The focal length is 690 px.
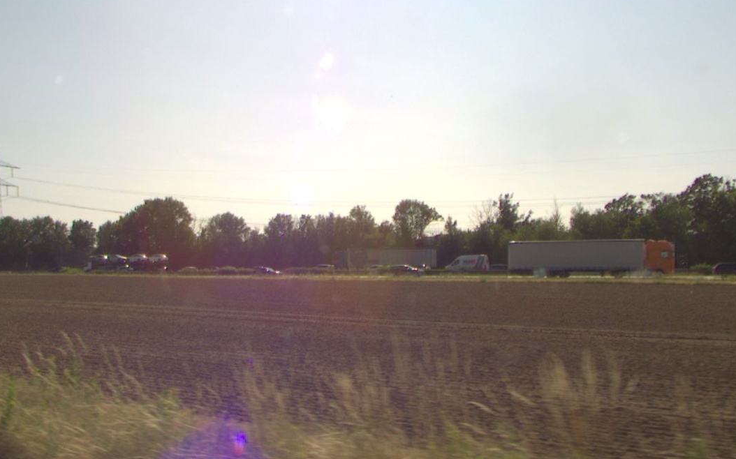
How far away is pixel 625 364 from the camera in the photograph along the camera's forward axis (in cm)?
1645

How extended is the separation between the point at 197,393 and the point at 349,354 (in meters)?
6.36

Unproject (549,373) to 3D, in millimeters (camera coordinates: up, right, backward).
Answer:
(-2890, 3693, -14812)

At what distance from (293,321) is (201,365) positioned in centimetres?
1248

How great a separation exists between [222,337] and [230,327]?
3208mm

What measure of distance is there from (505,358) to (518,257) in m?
66.1

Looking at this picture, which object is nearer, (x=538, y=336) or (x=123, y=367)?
(x=123, y=367)

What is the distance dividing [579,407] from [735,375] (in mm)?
5623

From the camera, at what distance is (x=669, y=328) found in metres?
27.3

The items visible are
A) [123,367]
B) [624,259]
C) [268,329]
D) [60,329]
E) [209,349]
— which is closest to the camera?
[123,367]

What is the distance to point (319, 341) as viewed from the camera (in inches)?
768

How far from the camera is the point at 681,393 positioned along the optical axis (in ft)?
42.6

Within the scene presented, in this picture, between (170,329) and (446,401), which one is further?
(170,329)

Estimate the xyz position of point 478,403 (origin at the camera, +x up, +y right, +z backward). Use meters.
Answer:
(-2.73, 1.76, -11.40)

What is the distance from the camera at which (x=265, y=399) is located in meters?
10.9

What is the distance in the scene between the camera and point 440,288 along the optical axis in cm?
5950

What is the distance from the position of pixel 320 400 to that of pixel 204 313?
1893cm

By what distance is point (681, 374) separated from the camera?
598 inches

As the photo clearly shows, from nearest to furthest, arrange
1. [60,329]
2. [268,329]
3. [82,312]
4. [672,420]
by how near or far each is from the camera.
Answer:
1. [672,420]
2. [60,329]
3. [268,329]
4. [82,312]

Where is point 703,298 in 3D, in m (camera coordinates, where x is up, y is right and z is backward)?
(-4.40, 21.30, -47.86)

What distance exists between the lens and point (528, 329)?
24.5m

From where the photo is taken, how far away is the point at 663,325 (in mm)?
28191

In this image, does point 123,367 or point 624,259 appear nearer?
point 123,367
